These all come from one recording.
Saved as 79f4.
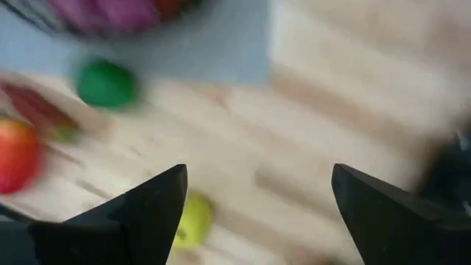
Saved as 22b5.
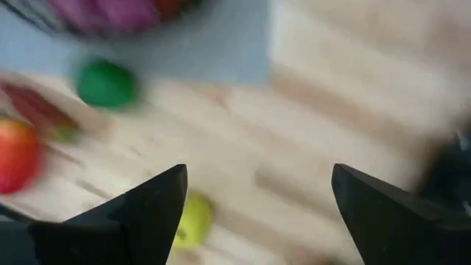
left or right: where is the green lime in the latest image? left
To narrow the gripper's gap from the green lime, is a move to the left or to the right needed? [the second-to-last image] left
